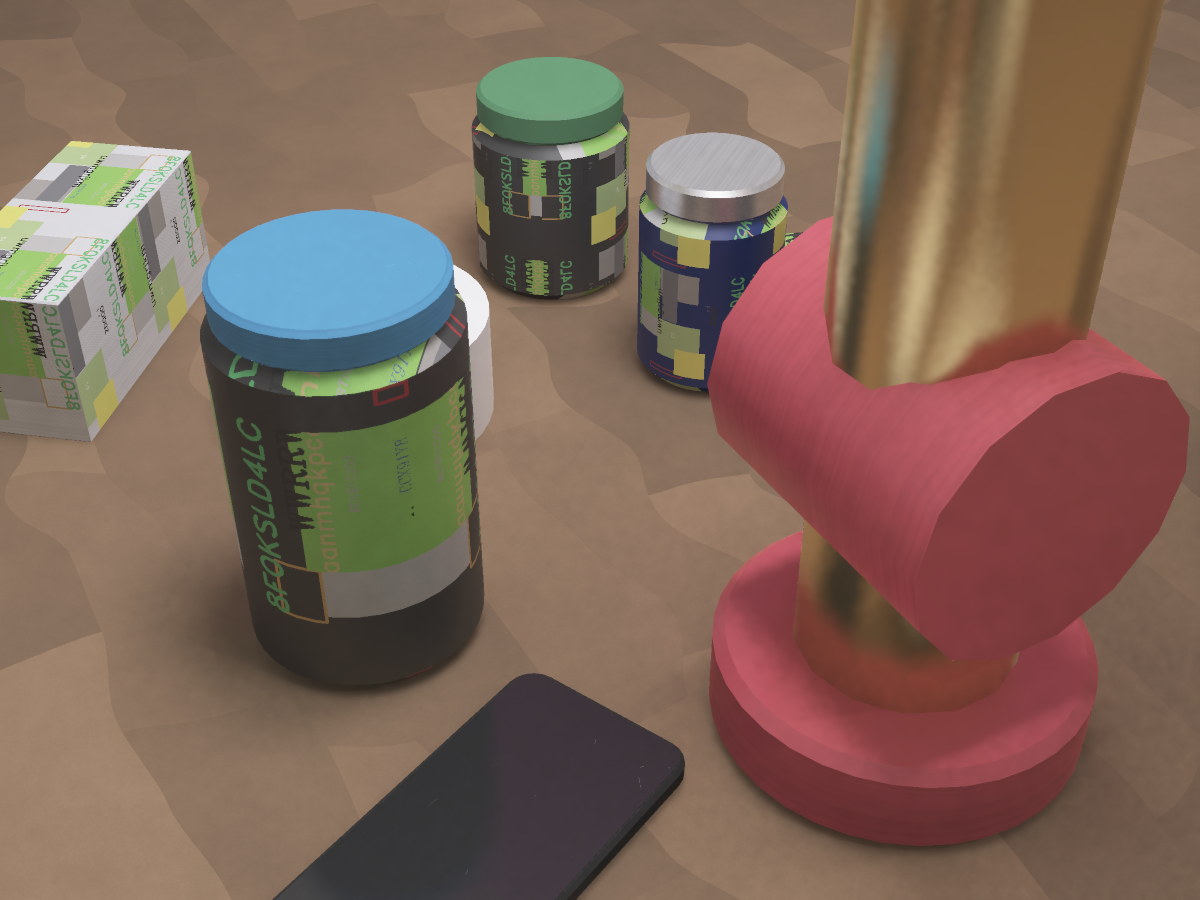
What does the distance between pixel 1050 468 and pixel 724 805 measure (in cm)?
16.2

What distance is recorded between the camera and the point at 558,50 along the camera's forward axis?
992mm

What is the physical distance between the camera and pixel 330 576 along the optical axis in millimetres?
506

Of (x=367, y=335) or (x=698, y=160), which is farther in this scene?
(x=698, y=160)

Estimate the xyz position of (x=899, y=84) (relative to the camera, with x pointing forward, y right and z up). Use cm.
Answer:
(37.6, 7.2, 8.8)

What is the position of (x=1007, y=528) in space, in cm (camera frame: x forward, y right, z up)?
(41.8, 10.9, -2.1)

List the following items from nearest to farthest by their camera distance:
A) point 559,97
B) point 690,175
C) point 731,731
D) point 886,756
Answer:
point 886,756, point 731,731, point 690,175, point 559,97

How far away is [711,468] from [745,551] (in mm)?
53

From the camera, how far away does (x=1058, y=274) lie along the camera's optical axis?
0.395 m

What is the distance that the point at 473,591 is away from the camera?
549 millimetres

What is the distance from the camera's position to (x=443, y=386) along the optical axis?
48.5cm

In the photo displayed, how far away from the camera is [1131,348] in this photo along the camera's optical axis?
716 millimetres

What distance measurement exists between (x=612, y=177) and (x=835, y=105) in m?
0.258

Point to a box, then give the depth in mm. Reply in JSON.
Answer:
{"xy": [93, 282], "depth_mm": 644}

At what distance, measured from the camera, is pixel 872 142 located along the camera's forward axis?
0.392 meters

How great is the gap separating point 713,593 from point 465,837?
0.484ft

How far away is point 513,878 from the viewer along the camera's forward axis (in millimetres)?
469

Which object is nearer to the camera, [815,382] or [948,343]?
[948,343]
